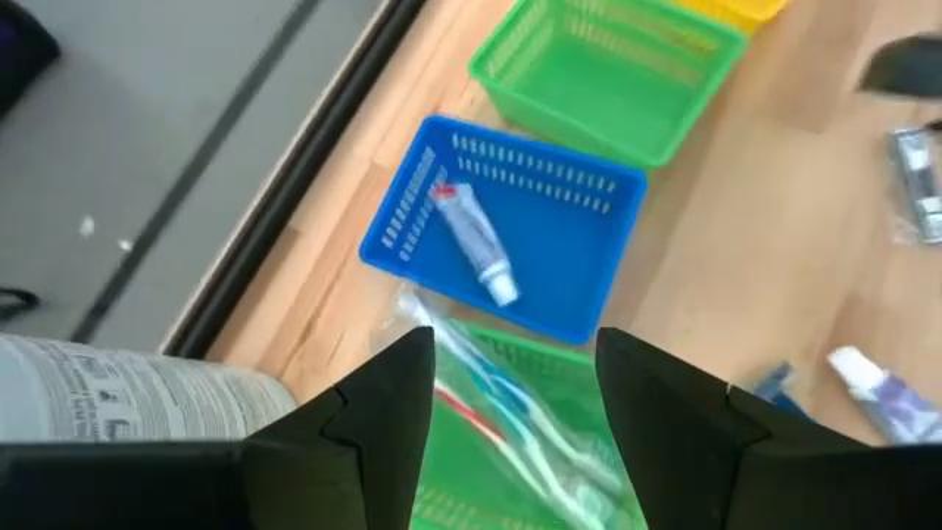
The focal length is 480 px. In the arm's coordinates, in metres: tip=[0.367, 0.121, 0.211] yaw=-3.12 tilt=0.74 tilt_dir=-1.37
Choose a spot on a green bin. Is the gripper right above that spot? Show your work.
Green bin: at (515, 457)
Spot straight below the gripper: (546, 416)
Error right in the image ≈ -0.018 m
Error up in the image ≈ -0.022 m
Image right, in the arm's axes = (cos(yaw), sin(yaw)) = (cos(-3.12), sin(-3.12)) = (-1.000, -0.022)
Image up, in the arm's axes = (-sin(yaw), cos(yaw)) = (0.022, -1.000)
Move = error right · image right + error up · image up = -0.018 · (-1.000, -0.022) + (-0.022) · (0.022, -1.000) = (0.018, 0.022) m
Goal = tip + move = (0.367, 0.121) + (0.018, 0.022) = (0.385, 0.143) m
Length of the move = √(0.018² + 0.022²) = 0.028 m
Lined up (within 0.02 m)? 0.028 ≥ 0.02, so no
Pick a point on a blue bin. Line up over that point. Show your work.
Blue bin: at (574, 256)
Spot straight below the gripper: (546, 416)
Error right in the image ≈ 0.024 m
Error up in the image ≈ 0.108 m
Image right, in the arm's axes = (cos(yaw), sin(yaw)) = (cos(-3.12), sin(-3.12)) = (-1.000, -0.022)
Image up, in the arm's axes = (-sin(yaw), cos(yaw)) = (0.022, -1.000)
Move = error right · image right + error up · image up = 0.024 · (-1.000, -0.022) + 0.108 · (0.022, -1.000) = (-0.022, -0.109) m
Goal = tip + move = (0.367, 0.121) + (-0.022, -0.109) = (0.345, 0.012) m
Length of the move = √((-0.022)² + (-0.109)²) = 0.111 m
Lined up to begin with (within 0.02 m)? 0.111 ≥ 0.02, so no
